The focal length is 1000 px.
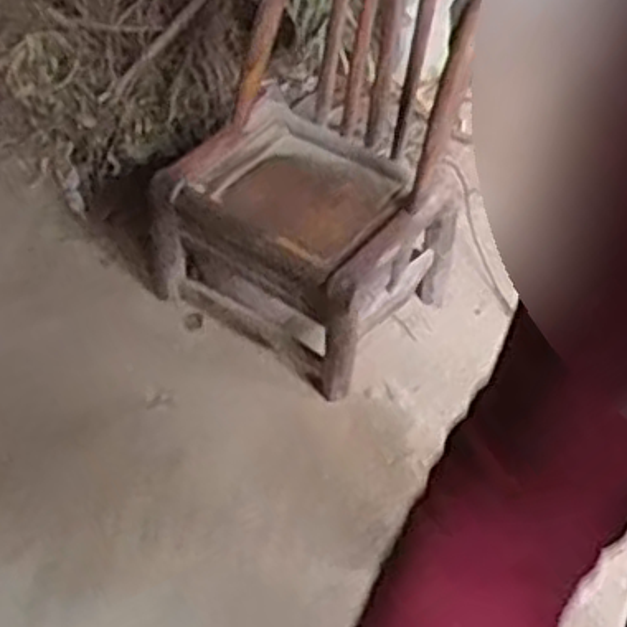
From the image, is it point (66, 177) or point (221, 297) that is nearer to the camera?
point (221, 297)

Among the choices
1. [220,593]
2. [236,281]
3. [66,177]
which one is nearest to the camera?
[220,593]

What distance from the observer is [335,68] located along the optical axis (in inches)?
59.50

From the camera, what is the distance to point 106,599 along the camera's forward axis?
1260 mm

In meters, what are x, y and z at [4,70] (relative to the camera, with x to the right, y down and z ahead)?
(-0.547, -0.431, 1.778)

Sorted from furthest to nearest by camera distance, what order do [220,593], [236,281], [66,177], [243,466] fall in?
[66,177] > [236,281] > [243,466] > [220,593]

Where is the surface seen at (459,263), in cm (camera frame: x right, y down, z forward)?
(23.6, -8.1, 159.9)

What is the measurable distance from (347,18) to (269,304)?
43.8 cm

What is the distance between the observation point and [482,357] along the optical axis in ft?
5.039

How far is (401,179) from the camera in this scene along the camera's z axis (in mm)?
1482

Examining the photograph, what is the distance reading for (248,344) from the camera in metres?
1.505

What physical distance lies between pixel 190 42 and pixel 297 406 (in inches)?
28.70

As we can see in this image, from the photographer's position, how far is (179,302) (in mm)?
1562

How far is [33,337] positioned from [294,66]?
761mm

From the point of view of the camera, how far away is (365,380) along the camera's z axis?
149.1 centimetres

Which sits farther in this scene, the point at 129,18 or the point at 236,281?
the point at 129,18

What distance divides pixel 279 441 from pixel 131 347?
27.8cm

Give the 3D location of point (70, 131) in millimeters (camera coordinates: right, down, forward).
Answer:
(-420, -316, 1735)

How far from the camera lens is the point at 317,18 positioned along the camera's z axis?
5.861 feet

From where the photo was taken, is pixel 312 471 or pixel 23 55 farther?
pixel 23 55

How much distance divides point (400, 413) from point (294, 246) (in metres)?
0.293

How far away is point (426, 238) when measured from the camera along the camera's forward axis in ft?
4.756

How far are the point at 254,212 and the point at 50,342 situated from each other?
1.237ft
